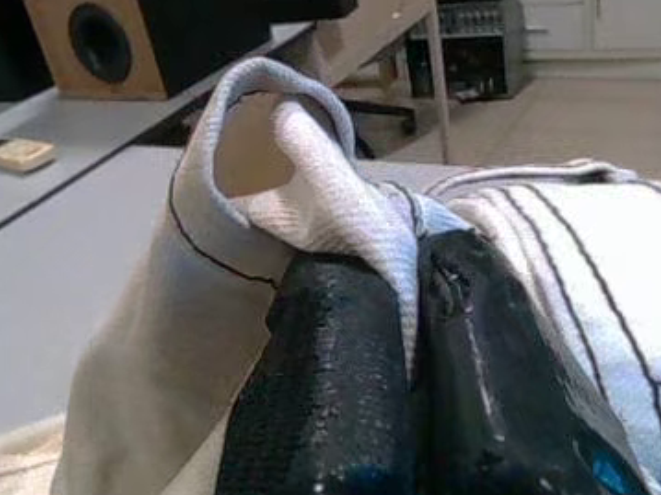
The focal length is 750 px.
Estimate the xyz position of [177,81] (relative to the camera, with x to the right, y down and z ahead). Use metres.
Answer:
(-0.199, -0.216, 0.970)

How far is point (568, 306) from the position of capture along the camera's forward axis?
0.305ft

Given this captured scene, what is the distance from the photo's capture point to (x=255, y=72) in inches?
3.75

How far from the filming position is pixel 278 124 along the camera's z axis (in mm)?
94

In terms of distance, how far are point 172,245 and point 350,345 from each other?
0.129ft

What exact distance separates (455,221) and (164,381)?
0.053m

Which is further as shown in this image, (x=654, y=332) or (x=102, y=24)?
(x=102, y=24)

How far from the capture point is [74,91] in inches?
40.77

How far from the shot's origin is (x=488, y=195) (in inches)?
4.38

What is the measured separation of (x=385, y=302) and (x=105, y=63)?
0.985 m

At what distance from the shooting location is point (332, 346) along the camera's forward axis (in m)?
0.067

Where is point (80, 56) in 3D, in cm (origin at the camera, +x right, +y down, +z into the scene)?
(-33.7, -25.7, 99.5)

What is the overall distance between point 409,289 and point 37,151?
0.864 m

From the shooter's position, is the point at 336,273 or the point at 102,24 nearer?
the point at 336,273

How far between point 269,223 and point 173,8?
0.933 metres

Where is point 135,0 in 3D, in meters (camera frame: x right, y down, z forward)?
(-0.238, -0.301, 0.898)

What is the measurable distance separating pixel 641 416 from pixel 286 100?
0.057 metres

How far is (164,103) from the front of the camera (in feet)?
3.118

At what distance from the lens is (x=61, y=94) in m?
1.044

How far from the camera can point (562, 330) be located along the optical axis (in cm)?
9.1

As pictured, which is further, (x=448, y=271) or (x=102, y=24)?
(x=102, y=24)
